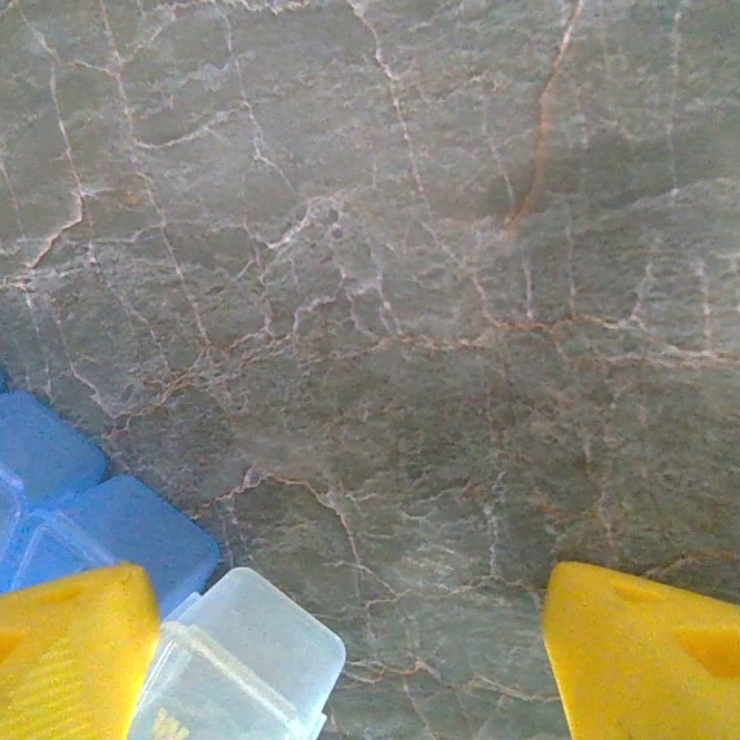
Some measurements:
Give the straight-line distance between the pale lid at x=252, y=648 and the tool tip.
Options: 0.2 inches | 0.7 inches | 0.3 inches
0.7 inches
